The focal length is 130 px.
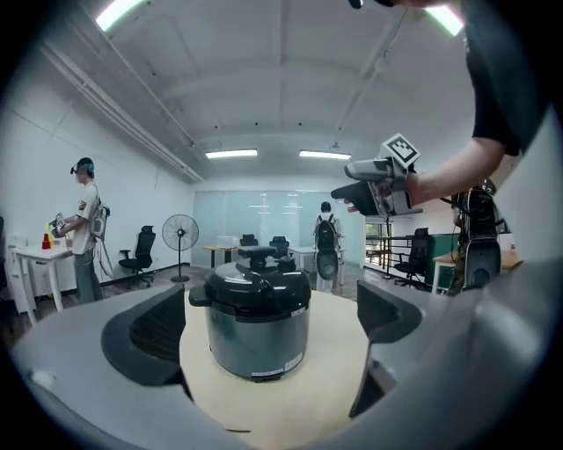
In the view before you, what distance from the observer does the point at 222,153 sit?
2.784 metres

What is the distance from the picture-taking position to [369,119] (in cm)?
250.1

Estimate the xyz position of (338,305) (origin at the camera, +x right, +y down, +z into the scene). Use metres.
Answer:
(0.273, 0.381, 0.526)

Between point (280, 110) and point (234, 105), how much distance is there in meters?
1.065

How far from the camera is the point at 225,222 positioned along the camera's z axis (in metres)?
3.963

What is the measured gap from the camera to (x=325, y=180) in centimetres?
412.4

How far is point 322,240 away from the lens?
210.5 cm

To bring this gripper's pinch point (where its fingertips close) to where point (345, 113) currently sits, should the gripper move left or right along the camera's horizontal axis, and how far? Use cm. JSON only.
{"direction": "right", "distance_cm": 160.1}

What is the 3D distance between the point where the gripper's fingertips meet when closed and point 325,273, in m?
2.157

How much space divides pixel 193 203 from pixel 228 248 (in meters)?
2.589

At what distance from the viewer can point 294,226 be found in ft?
13.151

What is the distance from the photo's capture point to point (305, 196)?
408.8cm

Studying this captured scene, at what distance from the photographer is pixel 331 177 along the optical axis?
13.543ft

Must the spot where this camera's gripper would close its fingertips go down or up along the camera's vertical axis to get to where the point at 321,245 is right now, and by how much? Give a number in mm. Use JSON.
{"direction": "down", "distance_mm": 314}

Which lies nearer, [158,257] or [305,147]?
[158,257]

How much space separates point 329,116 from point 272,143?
1.758m

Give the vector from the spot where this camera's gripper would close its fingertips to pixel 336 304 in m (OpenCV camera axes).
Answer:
(0.260, 0.328, 0.425)

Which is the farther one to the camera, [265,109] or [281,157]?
[281,157]

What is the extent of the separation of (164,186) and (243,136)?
2513 millimetres

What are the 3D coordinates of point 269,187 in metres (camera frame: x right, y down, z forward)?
(-0.303, -1.130, 4.095)

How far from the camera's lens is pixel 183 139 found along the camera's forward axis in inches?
106.77

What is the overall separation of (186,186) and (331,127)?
4769mm

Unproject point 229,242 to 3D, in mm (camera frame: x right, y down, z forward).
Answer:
(-1059, 401, 2691)

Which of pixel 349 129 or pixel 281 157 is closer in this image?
pixel 349 129

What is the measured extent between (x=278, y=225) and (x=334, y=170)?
8.724ft
